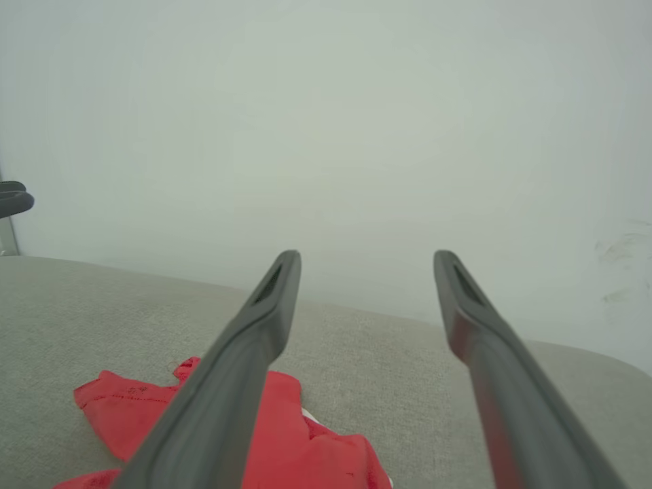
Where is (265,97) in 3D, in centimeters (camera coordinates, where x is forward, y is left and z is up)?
(63.3, 11.2, 27.8)

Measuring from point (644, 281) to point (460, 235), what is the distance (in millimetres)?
351

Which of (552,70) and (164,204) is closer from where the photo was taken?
(552,70)

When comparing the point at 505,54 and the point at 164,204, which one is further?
the point at 164,204

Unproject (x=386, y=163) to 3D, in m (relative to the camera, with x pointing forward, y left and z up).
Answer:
(0.606, -0.113, 0.152)

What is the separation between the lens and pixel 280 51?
1.980 feet

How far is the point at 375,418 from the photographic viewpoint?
296 millimetres

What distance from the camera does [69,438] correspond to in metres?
0.27

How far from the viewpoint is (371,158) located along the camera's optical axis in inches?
24.05

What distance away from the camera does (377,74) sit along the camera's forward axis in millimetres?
569

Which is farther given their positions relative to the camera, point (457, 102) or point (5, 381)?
point (457, 102)

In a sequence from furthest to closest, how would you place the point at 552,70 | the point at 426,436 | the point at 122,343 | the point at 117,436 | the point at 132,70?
the point at 132,70, the point at 552,70, the point at 122,343, the point at 426,436, the point at 117,436

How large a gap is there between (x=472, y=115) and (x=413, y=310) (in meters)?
0.39

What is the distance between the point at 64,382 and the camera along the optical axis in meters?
0.32

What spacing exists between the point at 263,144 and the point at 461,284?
2.073 feet

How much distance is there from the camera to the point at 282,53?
603mm

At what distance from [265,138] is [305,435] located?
0.54 metres

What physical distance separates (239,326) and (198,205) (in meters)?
0.71

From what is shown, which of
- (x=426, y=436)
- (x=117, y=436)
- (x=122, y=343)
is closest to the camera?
(x=117, y=436)

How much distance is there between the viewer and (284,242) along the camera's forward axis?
2.302ft

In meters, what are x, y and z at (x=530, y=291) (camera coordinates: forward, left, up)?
(0.598, -0.396, -0.091)

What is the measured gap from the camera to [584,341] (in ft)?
1.96
